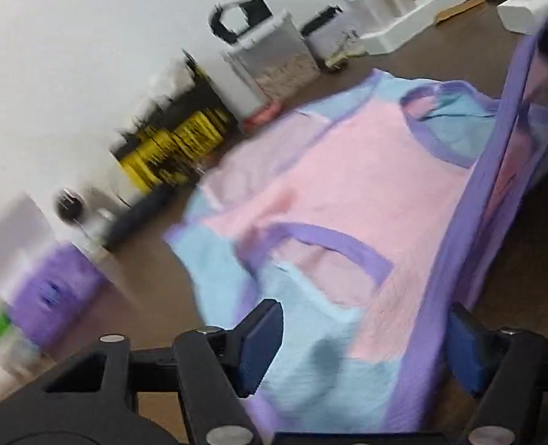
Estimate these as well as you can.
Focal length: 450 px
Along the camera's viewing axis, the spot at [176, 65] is 66.2 cm out.
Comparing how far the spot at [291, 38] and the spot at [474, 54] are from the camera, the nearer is the spot at [474, 54].
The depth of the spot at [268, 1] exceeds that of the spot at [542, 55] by 57.4 cm.
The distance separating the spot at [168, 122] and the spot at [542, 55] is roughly 60.5 cm.
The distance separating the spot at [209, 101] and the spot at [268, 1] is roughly 21.6 cm.
